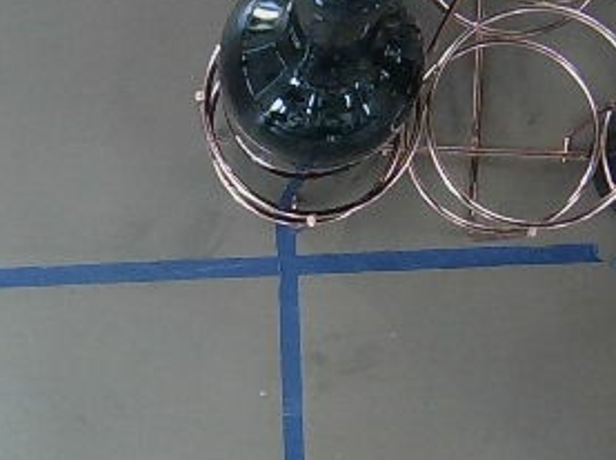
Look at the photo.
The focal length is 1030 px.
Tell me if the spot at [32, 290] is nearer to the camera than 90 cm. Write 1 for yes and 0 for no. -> 1
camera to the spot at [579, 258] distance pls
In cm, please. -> around 52 cm
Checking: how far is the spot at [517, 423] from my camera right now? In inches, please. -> around 20 in
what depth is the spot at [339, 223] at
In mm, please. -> around 514 mm
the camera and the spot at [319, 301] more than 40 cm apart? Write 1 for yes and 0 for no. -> 1
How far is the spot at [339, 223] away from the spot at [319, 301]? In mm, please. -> around 40 mm
